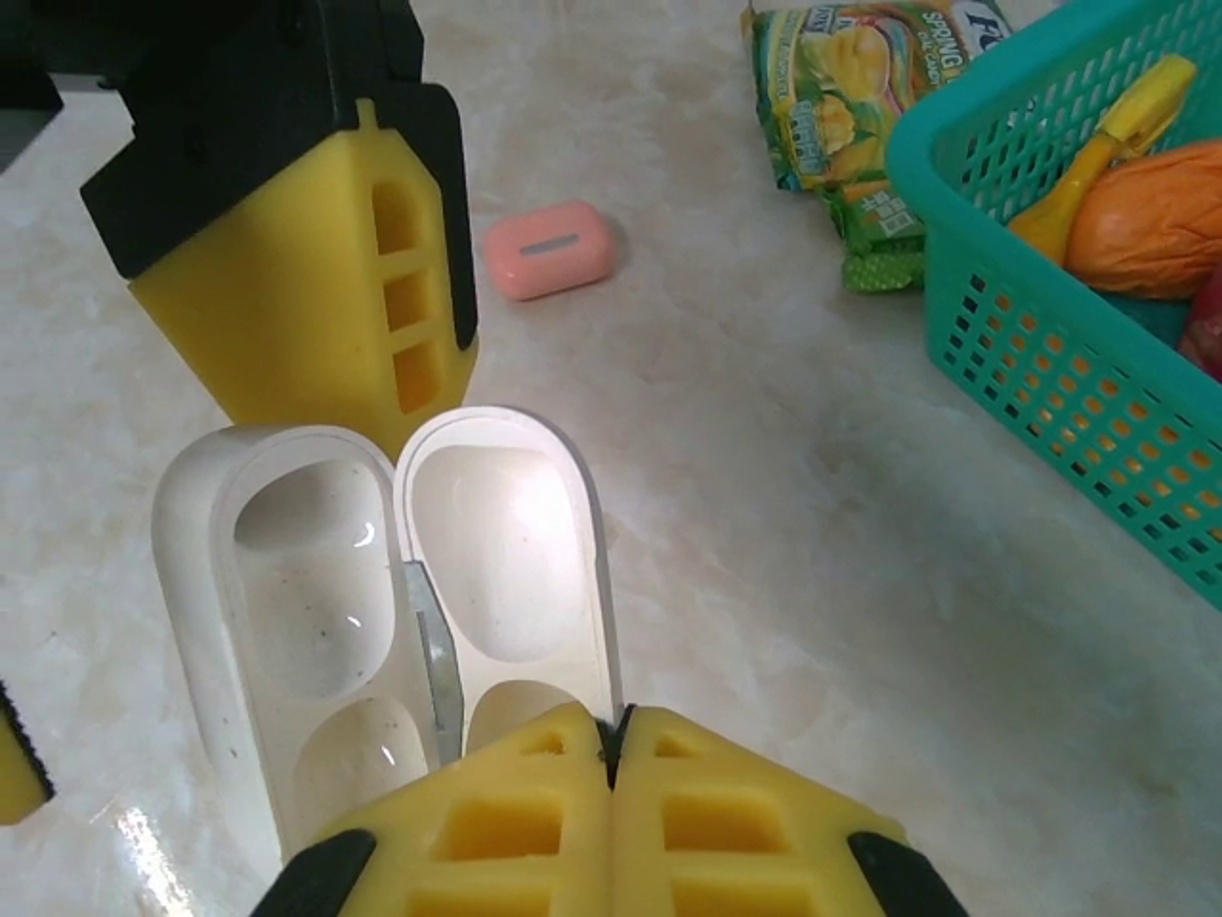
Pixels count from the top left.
Say the depth of the white charging case at (375,616). Round it. -> From the look of it, the white charging case at (375,616) is 9 centimetres from the camera.
How far back from the lens is the small pink case at (548,249)? Round it. -> The small pink case at (548,249) is at a depth of 34 centimetres.
